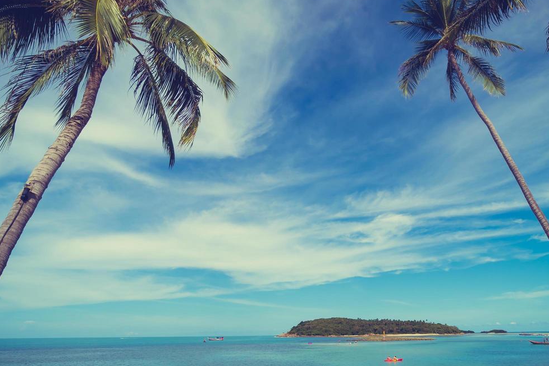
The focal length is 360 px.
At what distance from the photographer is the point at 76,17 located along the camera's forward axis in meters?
7.59

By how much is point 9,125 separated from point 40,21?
2230 millimetres

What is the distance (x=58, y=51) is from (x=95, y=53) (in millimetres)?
848

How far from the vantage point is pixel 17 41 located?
7.87 m

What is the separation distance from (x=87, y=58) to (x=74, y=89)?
3.50 ft

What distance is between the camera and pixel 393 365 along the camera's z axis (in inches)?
1542

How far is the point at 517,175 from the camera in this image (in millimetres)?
11816

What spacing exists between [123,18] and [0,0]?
6.10ft

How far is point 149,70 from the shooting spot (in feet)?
31.3

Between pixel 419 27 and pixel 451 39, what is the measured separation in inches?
96.1

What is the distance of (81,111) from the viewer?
7.42 meters

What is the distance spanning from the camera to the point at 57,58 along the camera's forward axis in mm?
8471

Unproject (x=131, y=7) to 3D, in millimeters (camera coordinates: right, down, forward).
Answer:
(-2945, -3703, 8505)

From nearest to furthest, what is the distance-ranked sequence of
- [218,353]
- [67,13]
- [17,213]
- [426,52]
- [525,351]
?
[17,213] < [67,13] < [426,52] < [525,351] < [218,353]

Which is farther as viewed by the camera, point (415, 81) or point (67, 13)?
point (415, 81)

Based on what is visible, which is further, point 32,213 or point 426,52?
point 426,52

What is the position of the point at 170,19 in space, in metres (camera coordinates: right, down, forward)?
(-2.01, -3.30, 8.02)

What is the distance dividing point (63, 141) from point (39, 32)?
109 inches

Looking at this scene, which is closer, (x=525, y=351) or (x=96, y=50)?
(x=96, y=50)

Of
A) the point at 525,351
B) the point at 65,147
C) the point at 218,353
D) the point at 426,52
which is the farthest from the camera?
the point at 218,353

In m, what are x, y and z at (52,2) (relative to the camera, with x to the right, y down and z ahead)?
(-4.10, -3.36, 7.77)

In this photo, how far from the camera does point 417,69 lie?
1601 centimetres

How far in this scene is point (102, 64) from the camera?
7.63m
